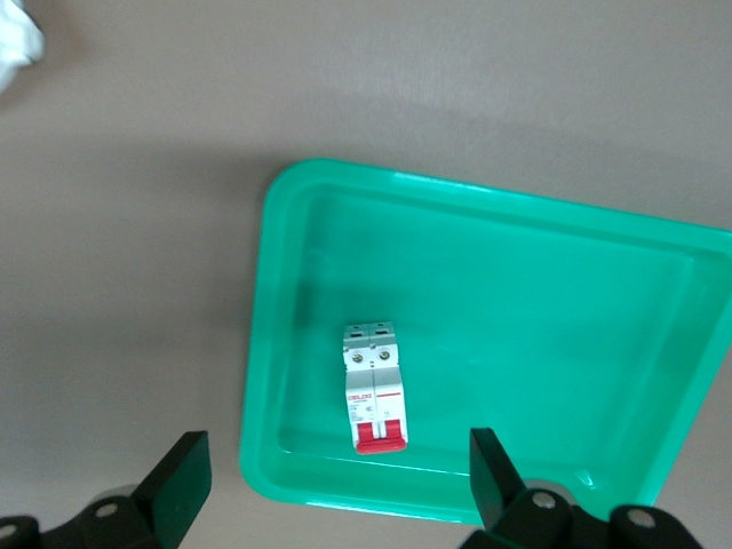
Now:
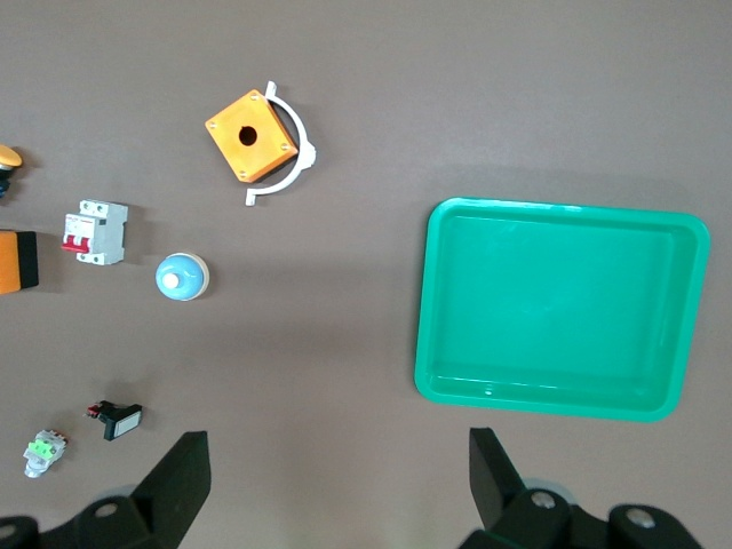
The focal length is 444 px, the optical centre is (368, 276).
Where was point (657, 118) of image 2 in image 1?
[718, 41]
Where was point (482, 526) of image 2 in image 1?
on the gripper
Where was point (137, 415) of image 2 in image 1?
out of view
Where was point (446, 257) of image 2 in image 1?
[307, 265]
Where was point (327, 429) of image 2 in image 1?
hidden
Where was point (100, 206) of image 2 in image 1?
out of view
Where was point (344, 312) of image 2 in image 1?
[126, 343]
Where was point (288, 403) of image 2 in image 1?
[40, 476]
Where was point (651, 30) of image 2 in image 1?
out of view
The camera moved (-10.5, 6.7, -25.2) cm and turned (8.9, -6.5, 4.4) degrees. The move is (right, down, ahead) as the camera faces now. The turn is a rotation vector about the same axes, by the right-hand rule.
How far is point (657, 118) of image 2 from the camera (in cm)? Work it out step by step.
Same point in image 1: (718, 41)
Lens distortion: small
With the camera's turn undone = (718, 41) rotated by (-8.9, 6.5, -4.4) degrees = (759, 78)
Shift in x = 759 − 657 = 102 px
Pixels from centre = 759 − 368 = 391 px
Depth = (focal length × move right − pixels from centre × move ahead) ÷ shift = (444 × (-10.5) − 391 × (-25.2)) ÷ 102 = (-4662 − (-9853.2)) ÷ 102 = 5191.2 ÷ 102 = 50.9 cm
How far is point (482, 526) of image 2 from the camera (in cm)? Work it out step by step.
Same point in image 1: it moves with the camera, so can't triangulate
Depth ≈ 62.2 cm
